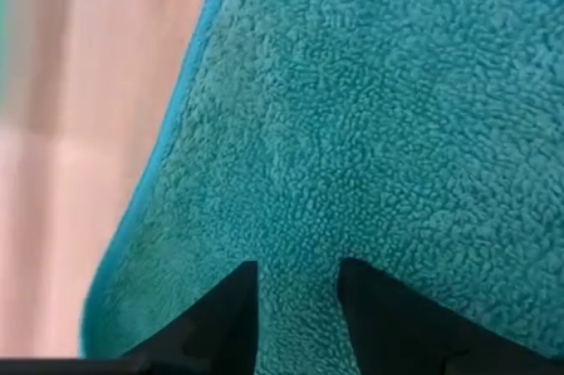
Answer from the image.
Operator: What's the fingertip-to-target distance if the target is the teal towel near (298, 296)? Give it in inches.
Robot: 0.2 inches.
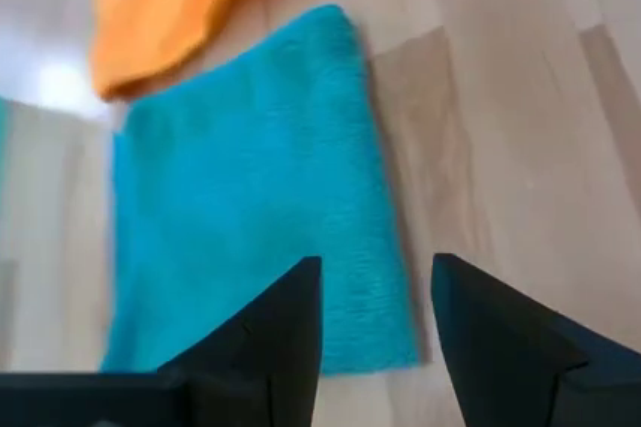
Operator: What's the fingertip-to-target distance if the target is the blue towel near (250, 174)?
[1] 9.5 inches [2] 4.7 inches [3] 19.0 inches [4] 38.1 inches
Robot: [2] 4.7 inches
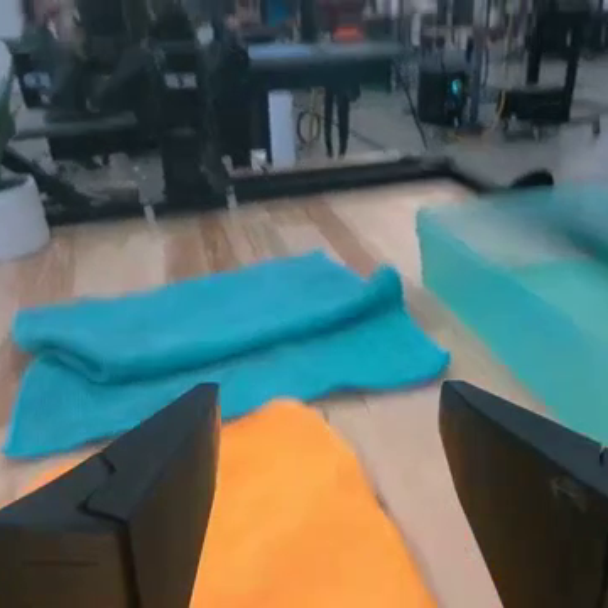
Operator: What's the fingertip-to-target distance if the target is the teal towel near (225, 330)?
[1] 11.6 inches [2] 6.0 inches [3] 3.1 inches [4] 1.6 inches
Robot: [1] 11.6 inches
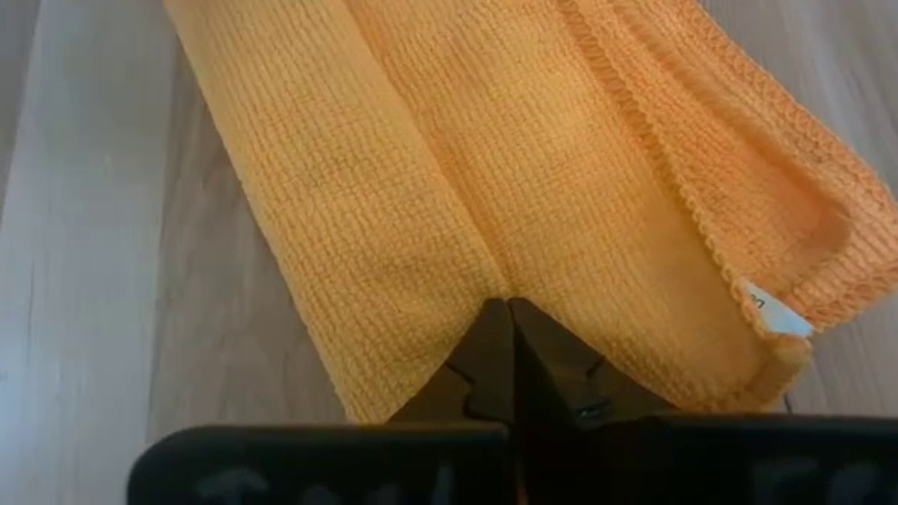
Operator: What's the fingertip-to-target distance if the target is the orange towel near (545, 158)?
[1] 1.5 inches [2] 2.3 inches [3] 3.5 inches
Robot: [1] 1.5 inches
